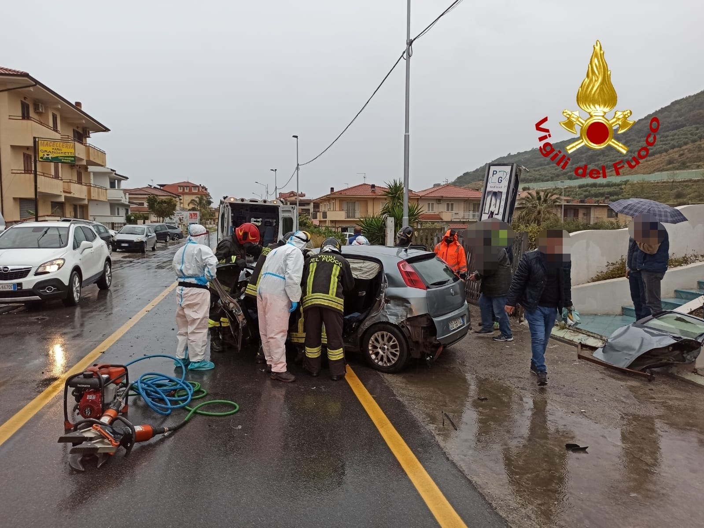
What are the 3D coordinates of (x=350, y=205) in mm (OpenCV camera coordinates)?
(-207, -6941, 58563)

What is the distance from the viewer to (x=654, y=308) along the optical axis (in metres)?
6.92

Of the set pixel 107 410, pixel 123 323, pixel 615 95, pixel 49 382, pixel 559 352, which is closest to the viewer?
pixel 107 410

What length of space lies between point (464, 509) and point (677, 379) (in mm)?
4222

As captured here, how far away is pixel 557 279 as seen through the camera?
5.61m

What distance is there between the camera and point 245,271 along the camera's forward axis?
7.05 metres

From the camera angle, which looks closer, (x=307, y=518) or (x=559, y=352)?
(x=307, y=518)

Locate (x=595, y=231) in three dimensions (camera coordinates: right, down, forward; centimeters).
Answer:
(512, -69, 1041)

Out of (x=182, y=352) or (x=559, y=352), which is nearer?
(x=182, y=352)

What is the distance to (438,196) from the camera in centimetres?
5496

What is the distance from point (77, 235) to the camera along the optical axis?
11.1 m

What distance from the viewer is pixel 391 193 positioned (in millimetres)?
23468

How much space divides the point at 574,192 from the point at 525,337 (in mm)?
50815

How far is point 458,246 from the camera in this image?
873 cm

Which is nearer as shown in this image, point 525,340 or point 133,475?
point 133,475

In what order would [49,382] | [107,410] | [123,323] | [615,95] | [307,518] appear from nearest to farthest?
1. [307,518]
2. [107,410]
3. [49,382]
4. [123,323]
5. [615,95]

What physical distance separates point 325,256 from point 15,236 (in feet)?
27.2

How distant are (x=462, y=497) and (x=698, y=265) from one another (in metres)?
9.21

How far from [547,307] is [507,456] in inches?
89.5

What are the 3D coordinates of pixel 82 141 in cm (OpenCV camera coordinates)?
(-2318, -1055, 4245)

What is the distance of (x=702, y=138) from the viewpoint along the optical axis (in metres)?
45.6

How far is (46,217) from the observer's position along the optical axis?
28.4 metres

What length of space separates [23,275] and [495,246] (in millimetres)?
8448
